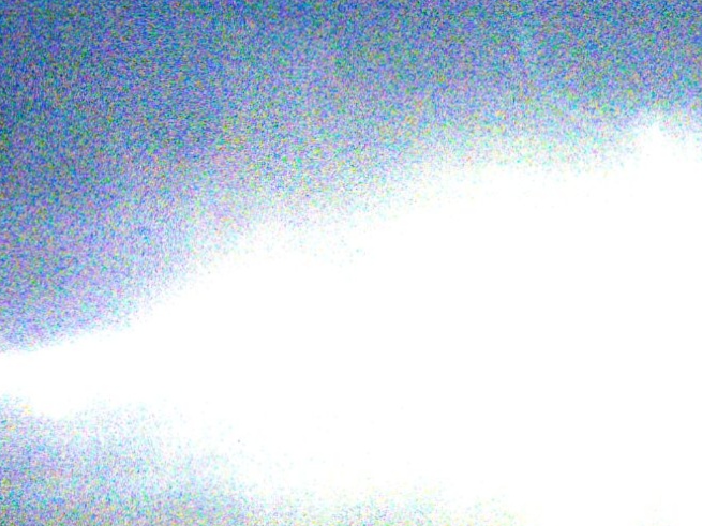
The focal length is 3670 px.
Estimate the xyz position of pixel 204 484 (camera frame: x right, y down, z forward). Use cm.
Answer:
(-249, 375, 6268)

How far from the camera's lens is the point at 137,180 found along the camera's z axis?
6266 cm

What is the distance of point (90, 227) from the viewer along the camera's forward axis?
62.6 metres

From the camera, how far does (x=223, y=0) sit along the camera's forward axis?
62745 mm

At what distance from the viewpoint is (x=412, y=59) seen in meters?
62.5

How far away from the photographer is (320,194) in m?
62.8

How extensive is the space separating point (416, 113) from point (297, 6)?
2691 millimetres

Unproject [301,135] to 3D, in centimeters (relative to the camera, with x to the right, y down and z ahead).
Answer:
(-84, -216, 6268)

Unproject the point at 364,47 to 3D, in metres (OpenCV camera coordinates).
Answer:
(0.24, -3.65, 62.74)

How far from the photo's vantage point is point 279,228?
62.8 m

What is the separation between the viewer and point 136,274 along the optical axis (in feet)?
206

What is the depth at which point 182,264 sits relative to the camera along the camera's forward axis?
62.7 meters

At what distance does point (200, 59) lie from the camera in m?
62.7
